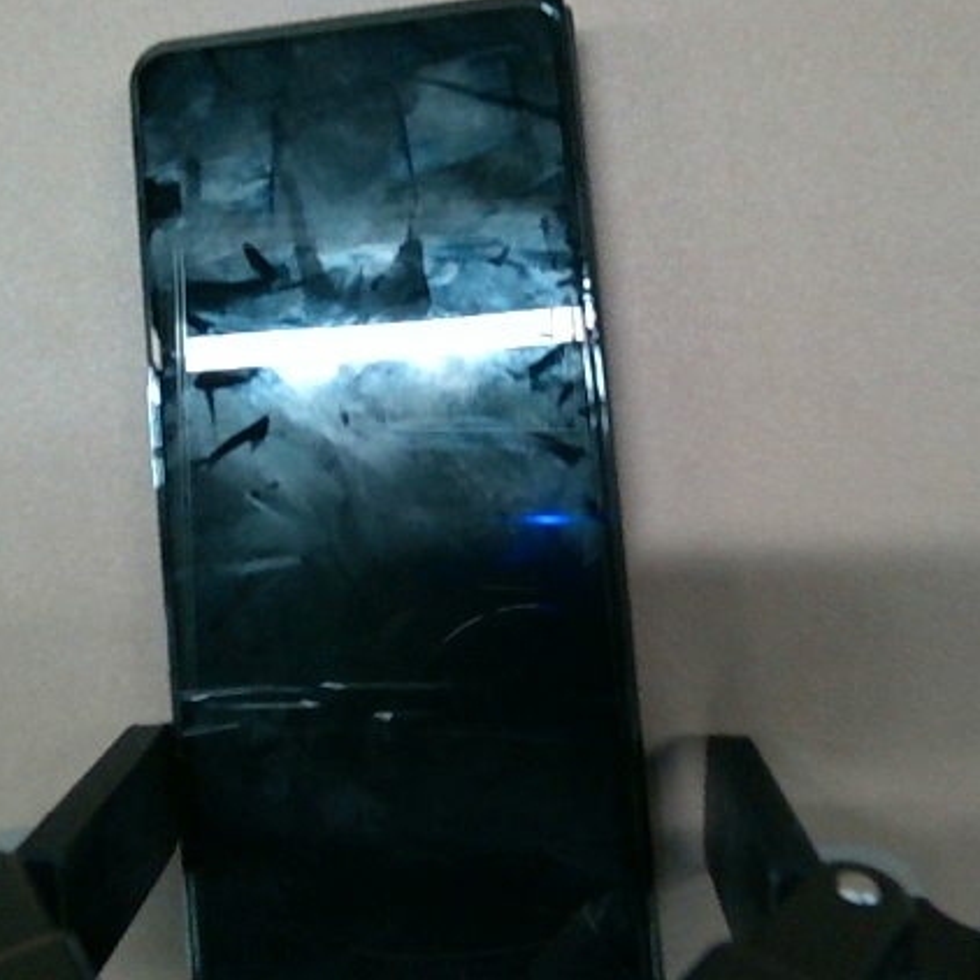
end effector lateral offset to the long phone near (x=379, y=514): left 0.9 cm
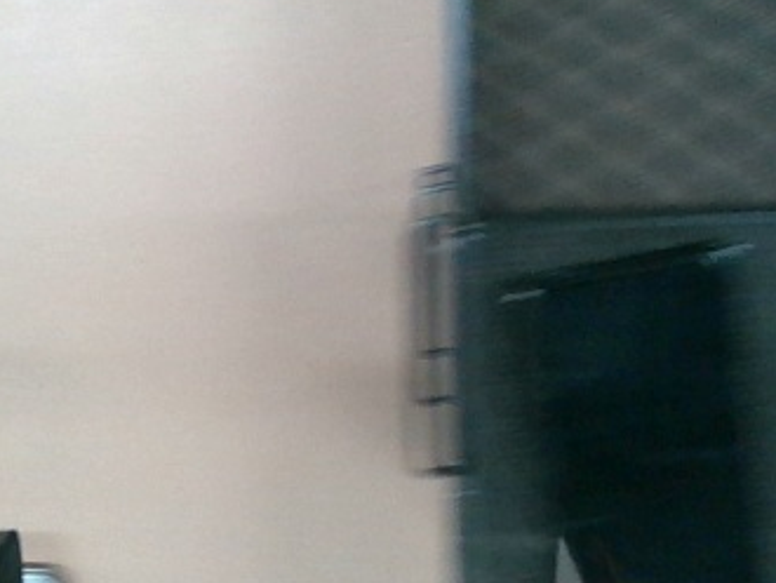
end effector lateral offset to the basket near (x=706, y=17): right 16.9 cm
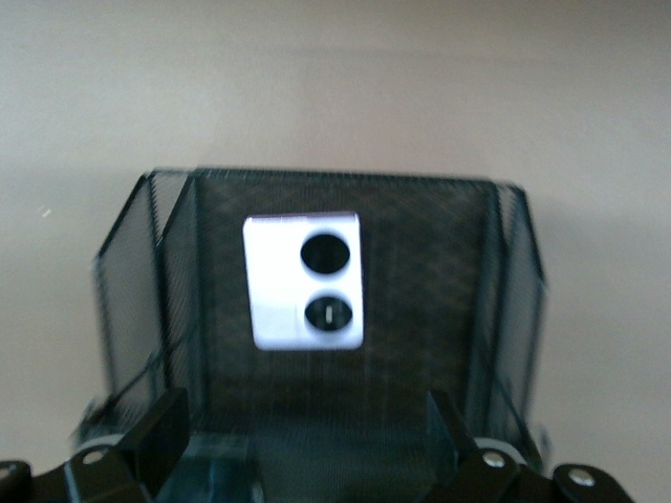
end effector lateral offset to the basket near (x=514, y=292): right 12.5 cm
